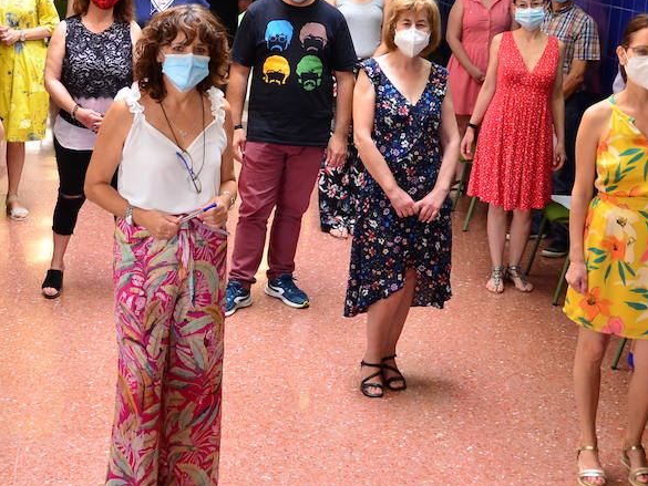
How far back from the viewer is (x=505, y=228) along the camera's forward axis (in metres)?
6.39

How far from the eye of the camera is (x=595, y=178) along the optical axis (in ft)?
12.9

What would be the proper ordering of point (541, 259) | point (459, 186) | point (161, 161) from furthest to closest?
point (459, 186) > point (541, 259) > point (161, 161)

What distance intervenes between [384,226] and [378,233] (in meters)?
0.04

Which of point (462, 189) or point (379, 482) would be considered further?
point (462, 189)

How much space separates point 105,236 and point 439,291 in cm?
275

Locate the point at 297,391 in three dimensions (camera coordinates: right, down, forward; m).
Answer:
(-0.12, 0.62, 4.65)

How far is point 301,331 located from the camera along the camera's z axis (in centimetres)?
531

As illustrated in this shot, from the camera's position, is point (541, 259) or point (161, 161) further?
point (541, 259)

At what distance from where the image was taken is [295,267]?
6030mm

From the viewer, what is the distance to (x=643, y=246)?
12.5 feet

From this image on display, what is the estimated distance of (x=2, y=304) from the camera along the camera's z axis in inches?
211

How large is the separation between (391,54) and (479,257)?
2.51 meters

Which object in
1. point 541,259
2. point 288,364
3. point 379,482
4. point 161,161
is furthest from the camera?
point 541,259

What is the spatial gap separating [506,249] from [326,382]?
2121mm

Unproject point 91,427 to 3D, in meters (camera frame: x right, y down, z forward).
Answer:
(-0.89, 0.71, 4.18)

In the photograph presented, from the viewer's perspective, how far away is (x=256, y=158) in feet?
17.1

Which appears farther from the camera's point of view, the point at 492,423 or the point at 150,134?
the point at 492,423

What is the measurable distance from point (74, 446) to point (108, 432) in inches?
6.0

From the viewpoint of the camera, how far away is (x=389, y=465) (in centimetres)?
410

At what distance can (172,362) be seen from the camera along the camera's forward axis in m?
3.32

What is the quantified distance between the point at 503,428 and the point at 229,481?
119cm

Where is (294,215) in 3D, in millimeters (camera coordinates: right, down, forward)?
(-152, -139, 5435)
